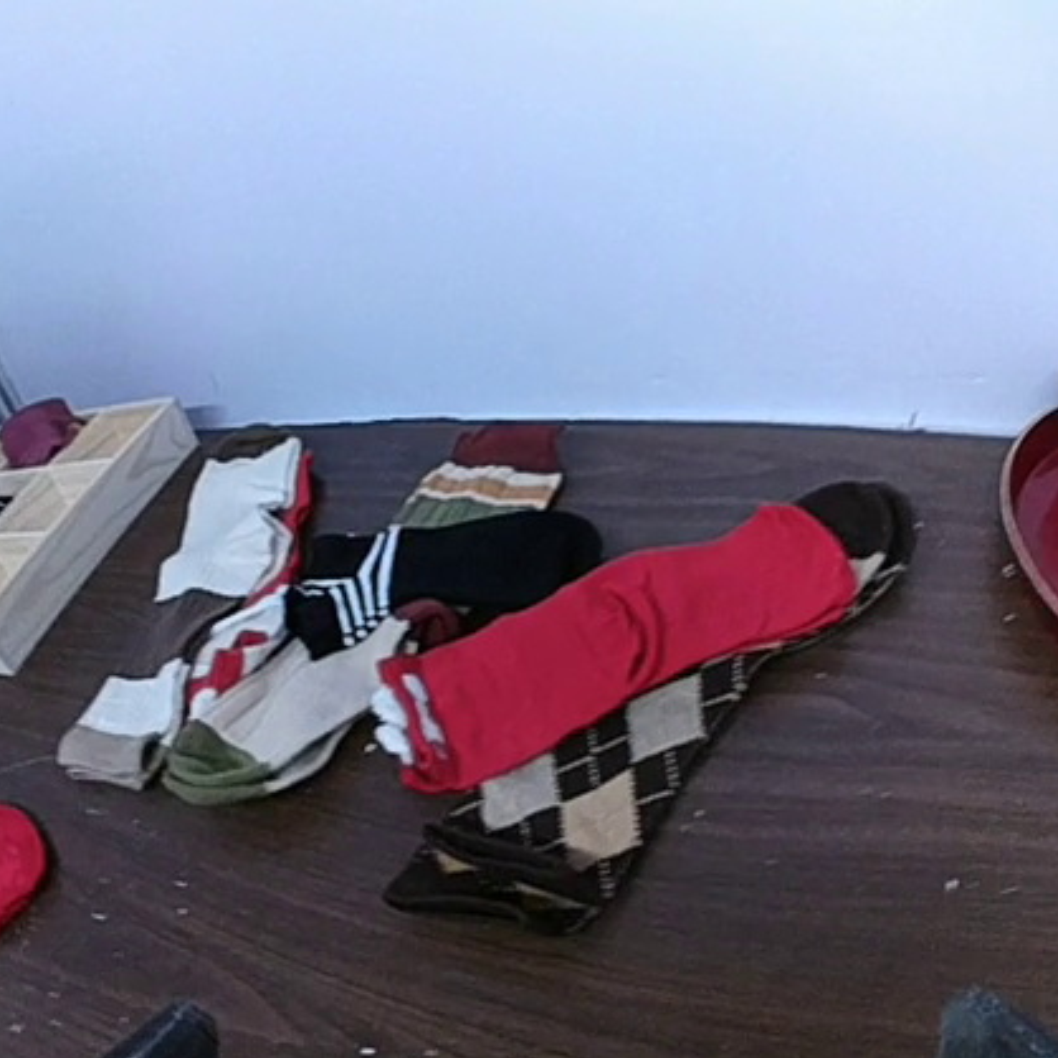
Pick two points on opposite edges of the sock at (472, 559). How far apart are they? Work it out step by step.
Real span ≈ 17.3 cm
Opposite edges: (287, 604), (592, 531)
Apparent span = sqrt((592 - 287)^2 + (604 - 531)^2) = 314 px
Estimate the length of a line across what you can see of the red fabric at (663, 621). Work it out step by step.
Real span ≈ 22.3 cm
Opposite edges: (407, 733), (841, 544)
Apparent span = sqrt((841 - 407)^2 + (733 - 544)^2) = 473 px
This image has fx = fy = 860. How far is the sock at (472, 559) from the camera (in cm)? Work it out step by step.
Depth = focal length * real span / apparent span = 860 * 17.3 / 314 = 47.4 cm
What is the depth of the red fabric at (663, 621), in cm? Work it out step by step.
Depth = focal length * real span / apparent span = 860 * 22.3 / 473 = 40.5 cm
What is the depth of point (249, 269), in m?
0.60
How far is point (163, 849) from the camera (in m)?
0.37
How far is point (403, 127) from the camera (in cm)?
49.3
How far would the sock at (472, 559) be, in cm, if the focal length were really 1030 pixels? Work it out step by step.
Depth = focal length * real span / apparent span = 1030 * 17.3 / 314 = 56.7 cm
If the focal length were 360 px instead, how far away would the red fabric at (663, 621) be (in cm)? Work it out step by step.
Depth = focal length * real span / apparent span = 360 * 22.3 / 473 = 17.0 cm
